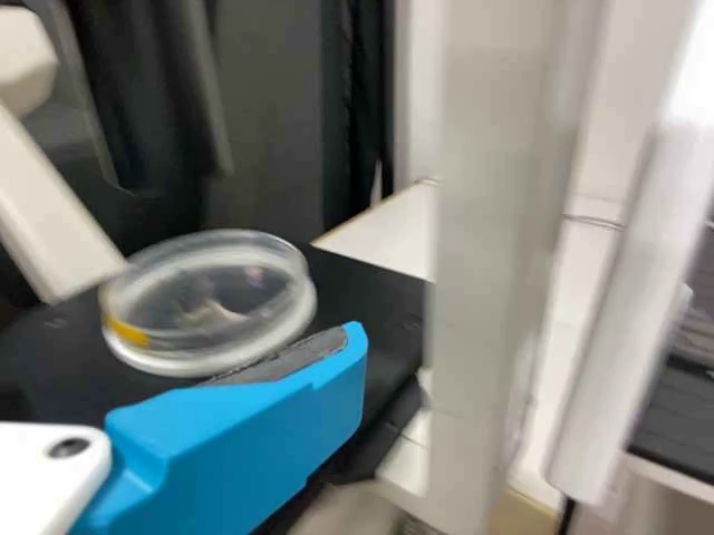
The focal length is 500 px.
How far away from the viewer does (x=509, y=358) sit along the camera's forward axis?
5.63 inches

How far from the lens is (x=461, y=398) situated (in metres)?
0.16

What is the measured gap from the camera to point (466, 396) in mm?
155

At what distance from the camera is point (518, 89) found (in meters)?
0.11

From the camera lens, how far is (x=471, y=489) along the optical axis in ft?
0.56

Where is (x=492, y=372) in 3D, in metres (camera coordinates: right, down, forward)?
(0.039, 0.031, 0.146)

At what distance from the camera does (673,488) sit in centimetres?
20.4

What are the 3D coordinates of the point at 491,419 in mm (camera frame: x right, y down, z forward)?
(41, 47, 154)

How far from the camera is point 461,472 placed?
16.9 cm

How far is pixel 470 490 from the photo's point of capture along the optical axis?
0.17 meters

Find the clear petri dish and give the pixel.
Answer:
(211, 301)
